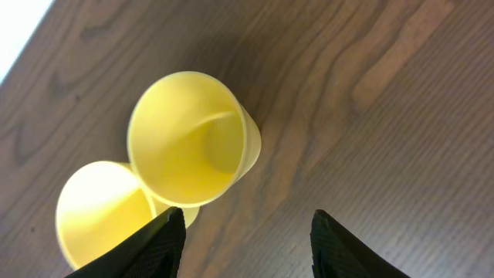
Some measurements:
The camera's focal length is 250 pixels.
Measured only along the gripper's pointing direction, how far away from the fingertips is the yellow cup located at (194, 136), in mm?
123
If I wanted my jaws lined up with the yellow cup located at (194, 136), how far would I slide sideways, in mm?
left: 43
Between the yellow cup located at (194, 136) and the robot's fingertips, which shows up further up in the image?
the yellow cup located at (194, 136)
